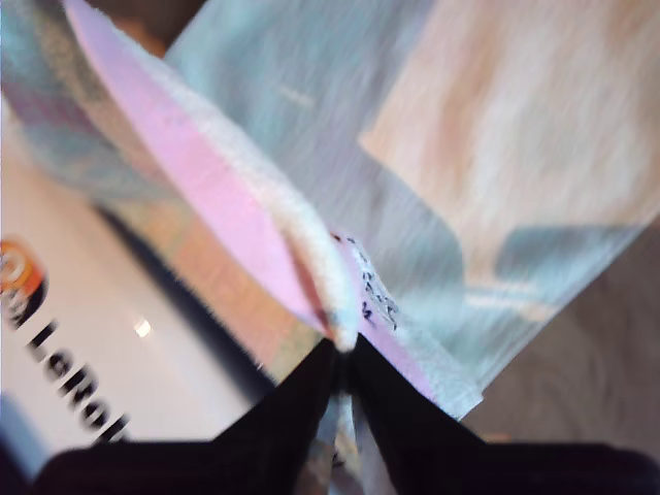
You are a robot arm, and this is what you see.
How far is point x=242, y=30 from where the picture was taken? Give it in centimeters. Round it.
It's about 25 cm away.

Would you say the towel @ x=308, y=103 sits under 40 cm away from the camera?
yep

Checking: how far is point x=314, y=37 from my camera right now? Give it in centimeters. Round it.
25 cm.

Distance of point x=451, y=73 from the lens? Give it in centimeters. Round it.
24 cm or so.

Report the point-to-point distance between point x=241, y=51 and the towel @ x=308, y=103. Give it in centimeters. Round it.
The distance is about 5 cm.

